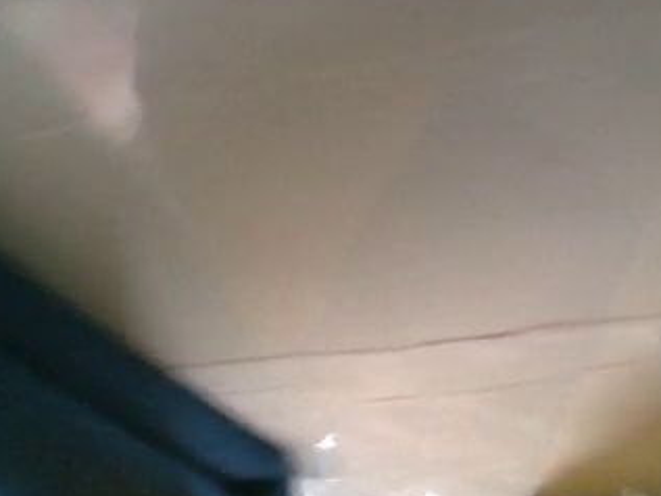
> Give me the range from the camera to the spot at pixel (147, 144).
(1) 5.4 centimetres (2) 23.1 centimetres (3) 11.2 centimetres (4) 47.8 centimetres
(1) 5.4 centimetres
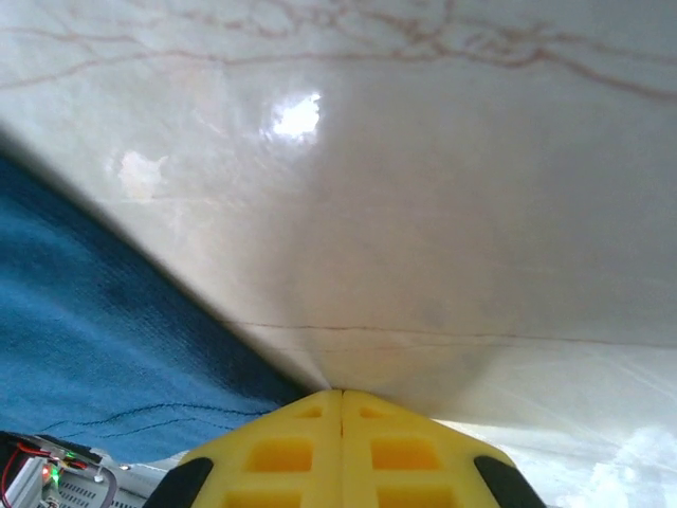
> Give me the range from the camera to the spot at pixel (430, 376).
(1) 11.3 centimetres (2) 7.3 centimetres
(2) 7.3 centimetres
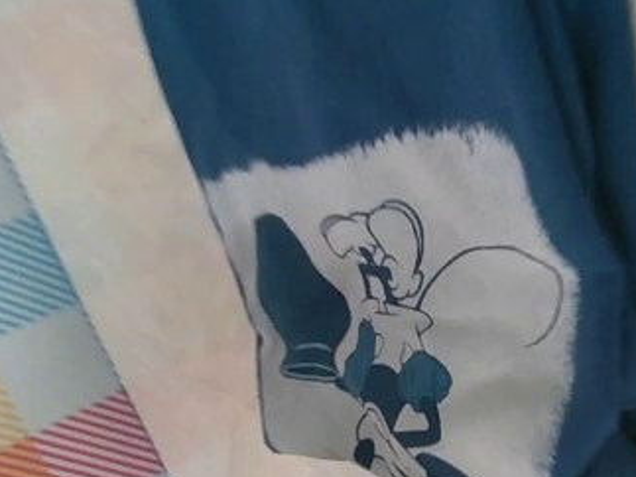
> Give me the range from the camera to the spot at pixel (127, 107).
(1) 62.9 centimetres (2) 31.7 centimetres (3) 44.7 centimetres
(3) 44.7 centimetres
